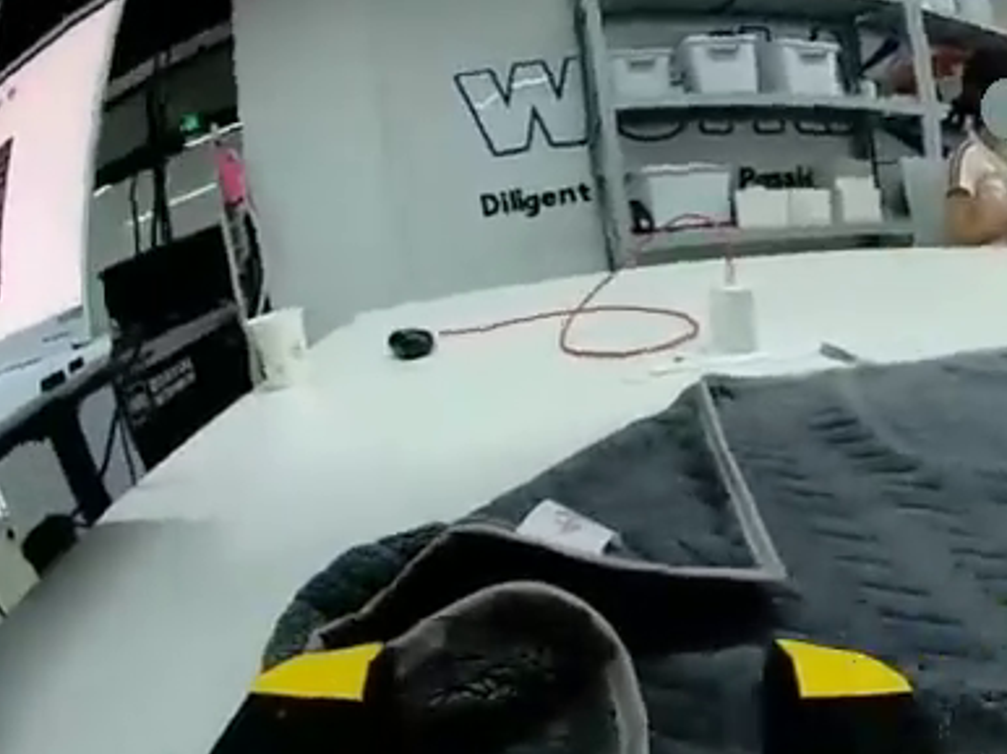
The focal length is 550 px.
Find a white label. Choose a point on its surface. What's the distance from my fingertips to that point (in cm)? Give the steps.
Where the fingertips would meet: pixel (565, 623), depth ~ 12.4 cm
White label: pixel (554, 525), depth ~ 18.8 cm
Forward = object depth - fingertip depth = 18.8 - 12.4 = 6.4 cm
Right of the fingertips ~ -0.5 cm
Down from the fingertips ~ -1.1 cm
Distance = sqrt(forward**2 + right**2 + down**2) = sqrt(6.4**2 + (-0.5)**2 + (-1.1)**2) = 6.5 cm
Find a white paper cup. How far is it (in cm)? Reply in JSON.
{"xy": [277, 332], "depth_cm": 54.3}
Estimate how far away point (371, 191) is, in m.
2.288
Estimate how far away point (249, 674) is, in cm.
17.4
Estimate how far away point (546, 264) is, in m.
2.588
